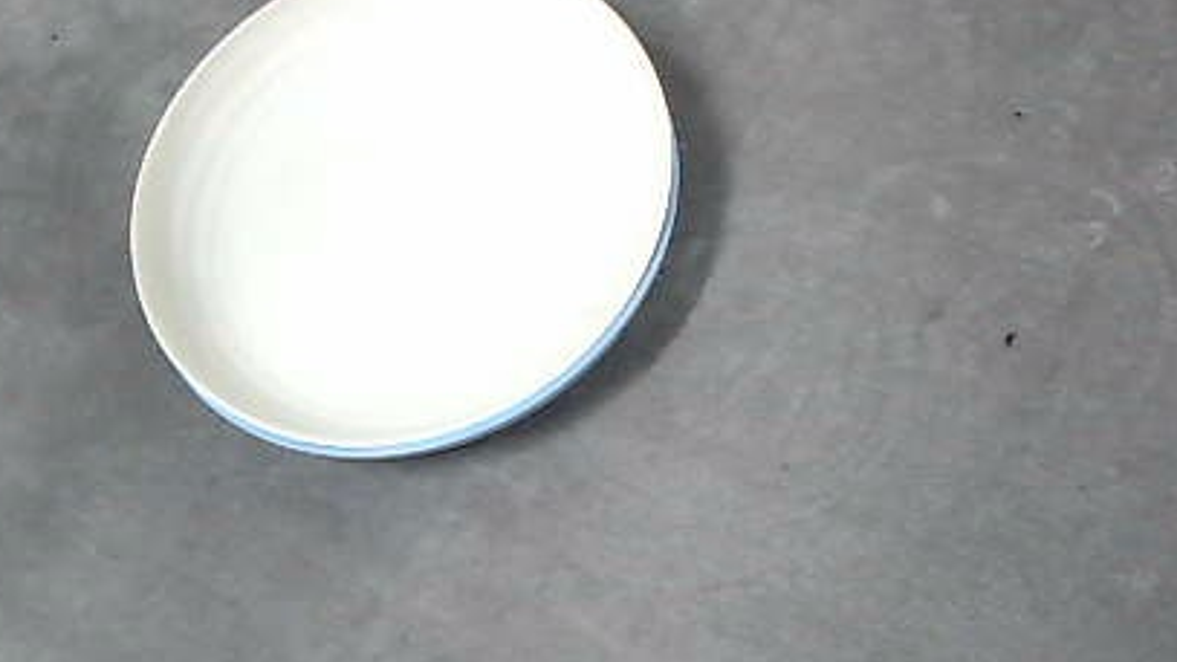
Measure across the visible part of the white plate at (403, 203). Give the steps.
Actual size ≈ 19.9 cm
Edge pixels: (171, 360), (640, 47)
Apparent size = sqrt((640 - 171)^2 + (360 - 47)^2) = 564 px
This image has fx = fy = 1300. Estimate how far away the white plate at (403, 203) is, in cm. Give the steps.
Depth = focal length * actual size / apparent size = 1300 * 19.9 / 564 = 45.9 cm
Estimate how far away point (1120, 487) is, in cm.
38.9
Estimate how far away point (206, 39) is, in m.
0.57
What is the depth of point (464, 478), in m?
0.45
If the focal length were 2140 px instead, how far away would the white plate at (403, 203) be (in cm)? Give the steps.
Depth = focal length * actual size / apparent size = 2140 * 19.9 / 564 = 75.5 cm
